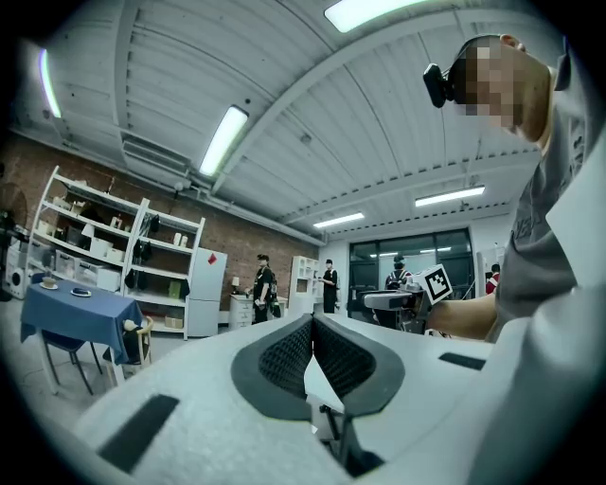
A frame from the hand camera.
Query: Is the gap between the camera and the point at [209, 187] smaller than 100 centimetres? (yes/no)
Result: No.
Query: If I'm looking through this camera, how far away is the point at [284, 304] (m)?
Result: 3.258 metres.
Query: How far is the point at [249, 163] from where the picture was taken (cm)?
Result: 205.7 centimetres.
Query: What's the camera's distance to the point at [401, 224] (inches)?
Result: 141.5 inches.
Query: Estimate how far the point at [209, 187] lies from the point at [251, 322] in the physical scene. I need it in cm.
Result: 281.3 centimetres.
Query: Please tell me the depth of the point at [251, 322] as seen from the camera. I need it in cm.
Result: 255.6 centimetres.
